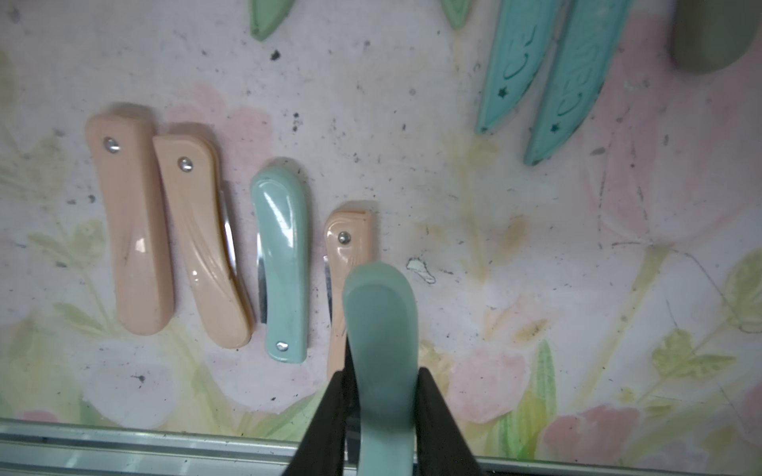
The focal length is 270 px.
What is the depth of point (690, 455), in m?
0.193
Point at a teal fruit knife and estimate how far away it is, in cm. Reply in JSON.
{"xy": [279, 202], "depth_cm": 11.3}
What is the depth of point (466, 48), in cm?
10.2
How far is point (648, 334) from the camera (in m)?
0.153
